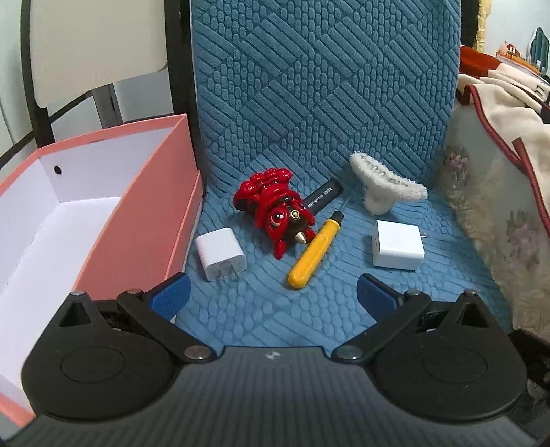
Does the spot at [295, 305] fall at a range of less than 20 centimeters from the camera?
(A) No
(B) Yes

(A)

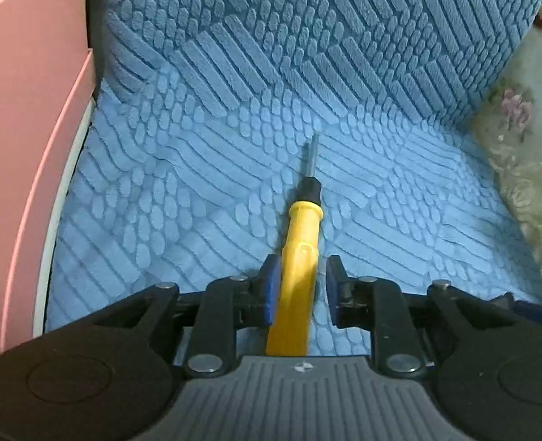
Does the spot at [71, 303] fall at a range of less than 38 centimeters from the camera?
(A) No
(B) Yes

(B)

